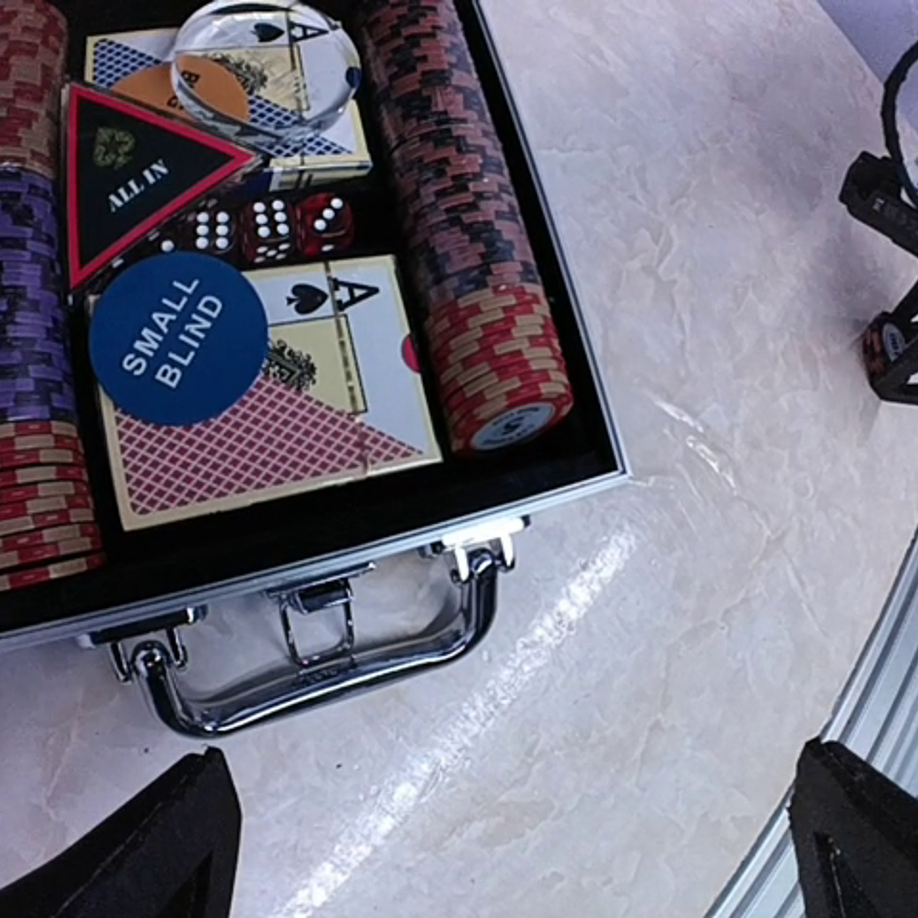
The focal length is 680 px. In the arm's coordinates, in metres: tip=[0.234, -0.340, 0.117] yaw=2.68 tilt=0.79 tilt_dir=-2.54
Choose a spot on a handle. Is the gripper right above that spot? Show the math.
Handle: at (299, 687)
Going straight down, the gripper lands at: (348, 702)
Error right in the picture ≈ -0.017 m
Error up in the picture ≈ 0.006 m
Picture right, in the arm's axes = (cos(yaw), sin(yaw)) = (cos(2.68), sin(2.68)) = (-0.895, 0.445)
Picture up, in the arm's axes = (-sin(yaw), cos(yaw)) = (-0.445, -0.895)
Move = error right × picture right + error up × picture up = -0.017 × (-0.895, 0.445) + 0.006 × (-0.445, -0.895) = (0.013, -0.013) m
New position = tip + move = (0.234, -0.340) + (0.013, -0.013) = (0.247, -0.353) m
Length of the move = √(0.013² + (-0.013)²) = 0.018 m
Lined up (within 0.02 m)? 0.018 < 0.02, so yes
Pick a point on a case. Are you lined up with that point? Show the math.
Case: at (295, 549)
Going straight down, the gripper lands at: (348, 702)
Error right in the picture ≈ -0.021 m
Error up in the picture ≈ 0.044 m
Picture right, in the arm's axes = (cos(yaw), sin(yaw)) = (cos(2.68), sin(2.68)) = (-0.895, 0.445)
Picture up, in the arm's axes = (-sin(yaw), cos(yaw)) = (-0.445, -0.895)
Move = error right × picture right + error up × picture up = -0.021 × (-0.895, 0.445) + 0.044 × (-0.445, -0.895) = (-0.001, -0.049) m
New position = tip + move = (0.234, -0.340) + (-0.001, -0.049) = (0.233, -0.389) m
Length of the move = √((-0.001)² + (-0.049)²) = 0.049 m
Lined up (within 0.02 m)? 0.049 ≥ 0.02, so no
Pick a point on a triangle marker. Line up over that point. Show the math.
Triangle marker: at (142, 163)
Going straight down, the gripper lands at: (348, 702)
Error right in the picture ≈ -0.074 m
Error up in the picture ≈ 0.142 m
Picture right, in the arm's axes = (cos(yaw), sin(yaw)) = (cos(2.68), sin(2.68)) = (-0.895, 0.445)
Picture up, in the arm's axes = (-sin(yaw), cos(yaw)) = (-0.445, -0.895)
Move = error right × picture right + error up × picture up = -0.074 × (-0.895, 0.445) + 0.142 × (-0.445, -0.895) = (0.003, -0.160) m
New position = tip + move = (0.234, -0.340) + (0.003, -0.160) = (0.237, -0.500) m
Length of the move = √(0.003² + (-0.160)²) = 0.160 m
Already lined up (within 0.02 m)? 0.160 ≥ 0.02, so no
